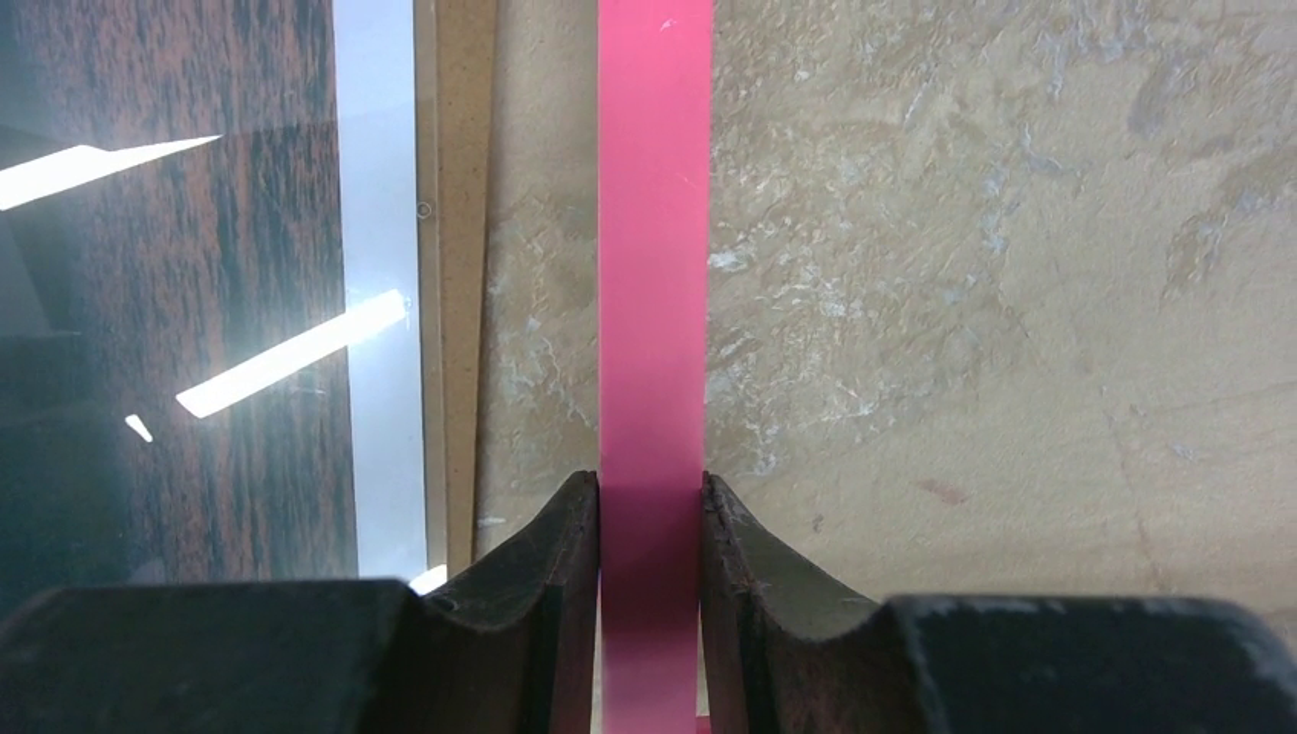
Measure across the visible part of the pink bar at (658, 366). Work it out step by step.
Real size ≈ 1.9 cm
Edge pixels: (600, 366), (704, 366)
Size in the image = 704 - 600 = 104 px
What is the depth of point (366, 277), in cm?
14.5
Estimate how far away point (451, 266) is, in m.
0.15
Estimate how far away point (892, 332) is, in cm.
16.9
